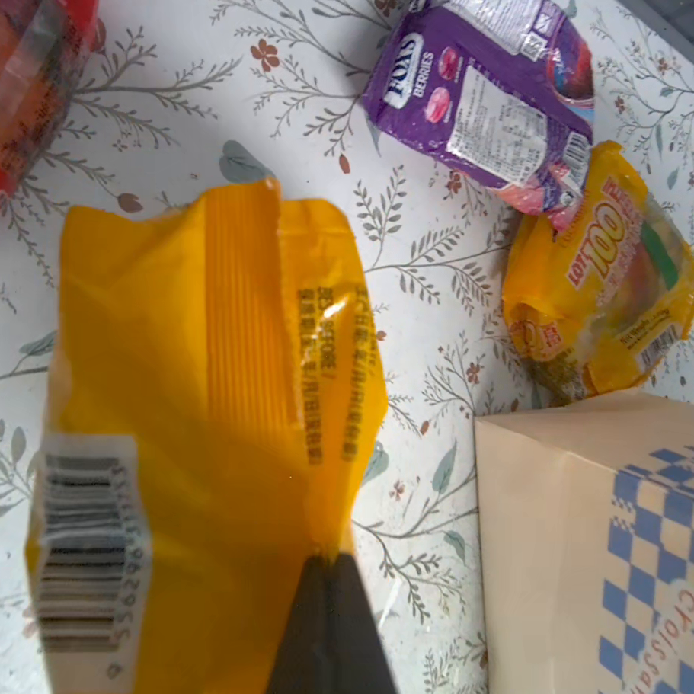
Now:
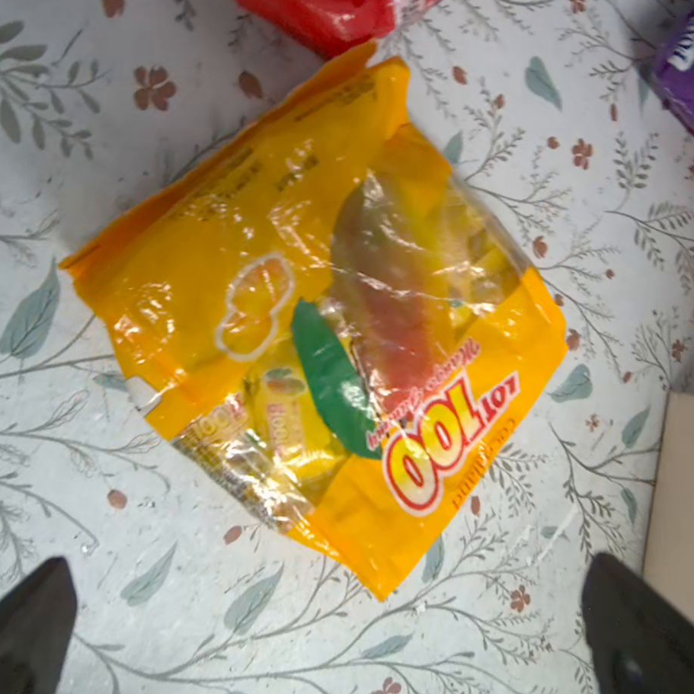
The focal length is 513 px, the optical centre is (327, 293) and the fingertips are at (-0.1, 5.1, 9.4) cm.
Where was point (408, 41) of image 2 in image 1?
[41, 191]
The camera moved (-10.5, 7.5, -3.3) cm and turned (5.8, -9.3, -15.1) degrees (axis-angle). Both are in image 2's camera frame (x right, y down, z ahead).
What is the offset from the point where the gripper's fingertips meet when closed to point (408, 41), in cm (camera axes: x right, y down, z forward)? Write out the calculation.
Same point in image 1: (41, 191)
Lens distortion: small
Without the rotation = (41, 191) rotated by (-5.8, 9.3, 15.1) degrees = (171, 194)
Disparity in x = 171 - 408 = -237 px
Pixels from centre = 171 - 327 = -156 px
Depth = (focal length · move right - pixels from centre · move ahead) / disparity = (513 · (-10.5) - (-156) · (-3.3)) / (-237) = (-5386.5 - 514.8) / (-237) = -5901.3 / (-237) = 24.9 cm
Right of the camera ≈ 3.9 cm
Down from the camera ≈ -11.4 cm
From the fingertips = (right, down, depth) - fingertips = (3.9, -11.4, 24.9) - (-0.1, 5.1, 9.4) = (4.0, -16.5, 15.5) cm
Would closing now pinch that exact spot? no
